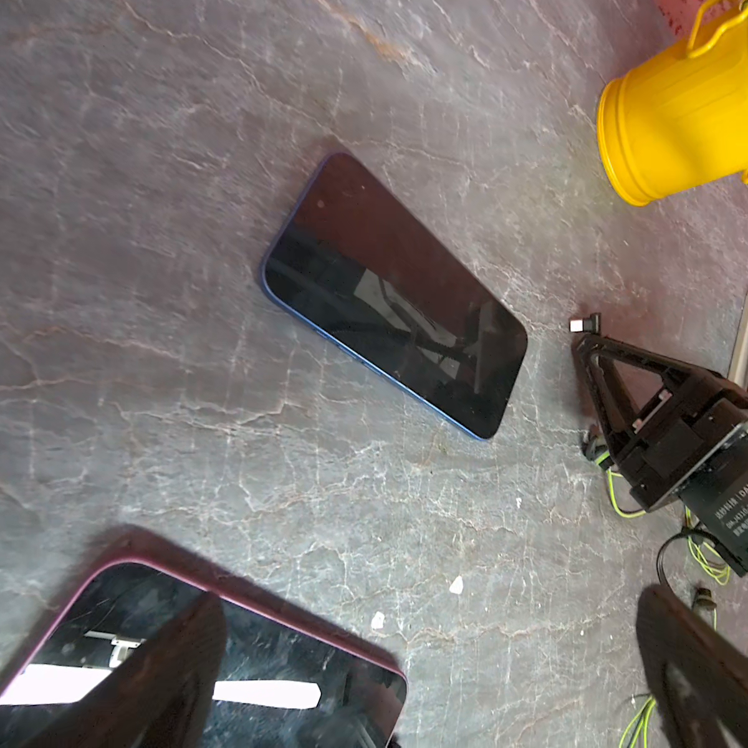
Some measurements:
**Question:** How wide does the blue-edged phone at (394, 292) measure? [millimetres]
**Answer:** about 71 mm

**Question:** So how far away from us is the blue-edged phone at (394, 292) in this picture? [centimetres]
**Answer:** about 19.8 cm

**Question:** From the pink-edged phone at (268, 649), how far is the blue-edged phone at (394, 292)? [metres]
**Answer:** about 0.148 m

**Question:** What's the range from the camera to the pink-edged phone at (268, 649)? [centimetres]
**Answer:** about 16.3 cm

